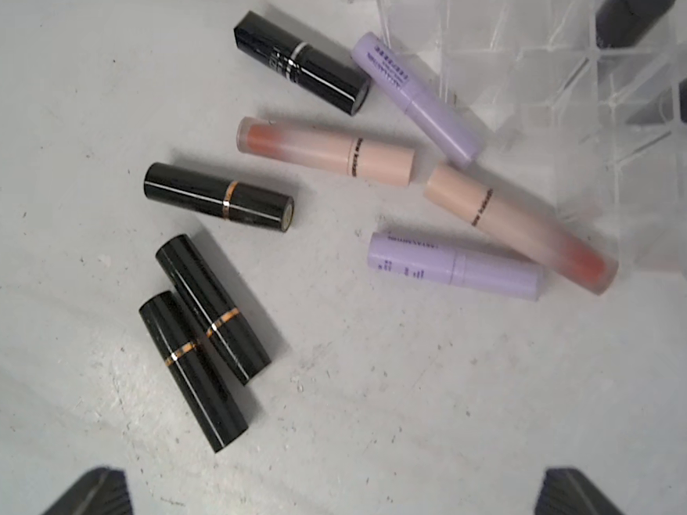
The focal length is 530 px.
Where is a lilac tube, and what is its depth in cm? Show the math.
Location: (459, 143)
Edges: (358, 42), (474, 158)
Apparent size = sqrt((474 - 358)^2 + (158 - 42)^2) = 164 px
Physical size ≈ 8.0 cm
Distance from the camera = focal length * physical size / apparent size = 530 * 8.0 / 164 = 25.9 cm
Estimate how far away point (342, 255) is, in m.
0.273
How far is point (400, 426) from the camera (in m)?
0.259
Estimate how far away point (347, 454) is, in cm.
26.2
